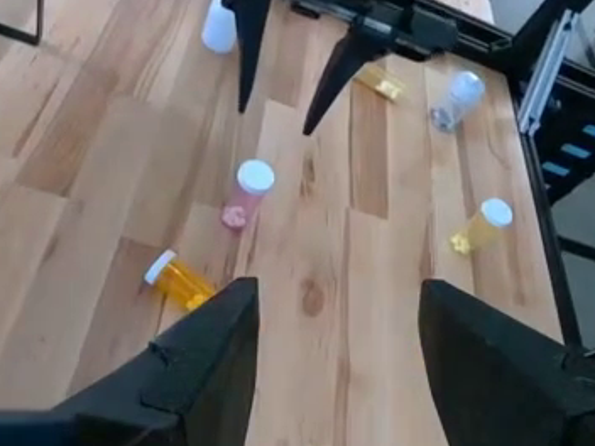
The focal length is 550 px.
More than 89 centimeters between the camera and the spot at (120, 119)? no
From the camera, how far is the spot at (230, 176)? 46.4 centimeters
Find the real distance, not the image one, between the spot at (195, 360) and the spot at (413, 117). 56.4 centimeters
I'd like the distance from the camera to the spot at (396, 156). 55.5 centimeters
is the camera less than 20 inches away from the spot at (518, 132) no
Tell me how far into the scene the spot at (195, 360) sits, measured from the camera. 7.0 centimeters
